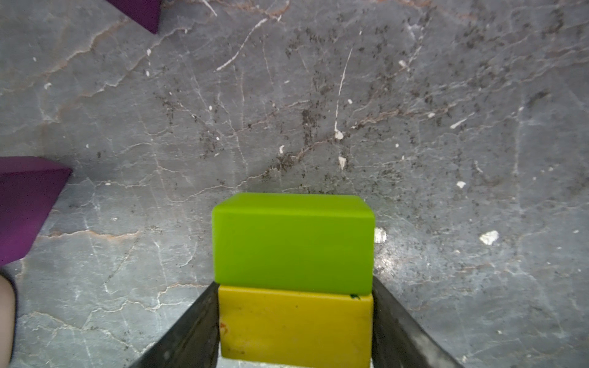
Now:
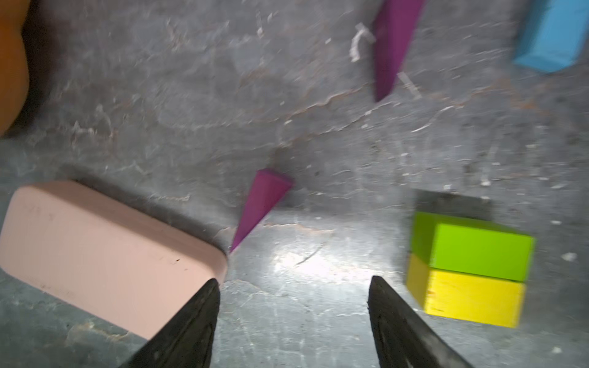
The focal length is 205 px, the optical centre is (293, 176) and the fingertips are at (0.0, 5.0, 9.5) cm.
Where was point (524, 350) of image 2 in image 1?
out of view
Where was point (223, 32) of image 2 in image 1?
out of view
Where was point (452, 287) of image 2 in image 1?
[254, 314]
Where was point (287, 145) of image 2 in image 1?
[54, 120]
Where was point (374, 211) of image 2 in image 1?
[183, 199]
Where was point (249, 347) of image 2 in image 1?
out of view
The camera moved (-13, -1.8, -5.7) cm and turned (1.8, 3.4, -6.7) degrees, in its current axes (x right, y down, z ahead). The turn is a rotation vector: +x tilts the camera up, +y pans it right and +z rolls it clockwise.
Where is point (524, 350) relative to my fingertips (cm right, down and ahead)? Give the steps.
Same point in image 1: out of view, so can't triangulate
Depth ~ 16.4 cm
Right of the camera ~ 18.5 cm
Down from the camera ~ 13.1 cm
Offset = (right, down, depth) - fingertips = (18.5, 13.1, 16.4) - (0.0, 5.0, 9.5) = (18.5, 8.1, 6.9) cm
Between the fingers? no
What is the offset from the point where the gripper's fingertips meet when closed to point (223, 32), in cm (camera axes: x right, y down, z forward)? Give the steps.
Same point in image 1: out of view, so can't triangulate
Depth ~ 16.0 cm
Right of the camera ~ -5.5 cm
Down from the camera ~ -10.5 cm
Offset = (right, down, depth) - fingertips = (-5.5, -10.5, 16.0) - (0.0, 5.0, 9.5) = (-5.5, -15.5, 6.5) cm
Between the fingers? no
